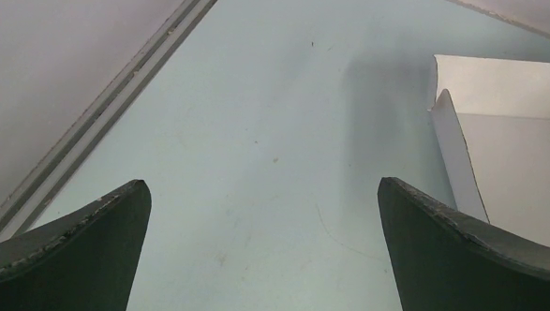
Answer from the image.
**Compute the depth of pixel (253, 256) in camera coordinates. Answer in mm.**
Around 372 mm.

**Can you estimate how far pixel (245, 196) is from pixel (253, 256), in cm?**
Around 5.9 cm.

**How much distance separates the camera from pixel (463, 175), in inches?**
Around 13.4 in.

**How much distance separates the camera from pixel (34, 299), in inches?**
Around 3.0 in.

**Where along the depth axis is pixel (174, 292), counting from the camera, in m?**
Around 0.350 m.

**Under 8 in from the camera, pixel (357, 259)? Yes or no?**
No.

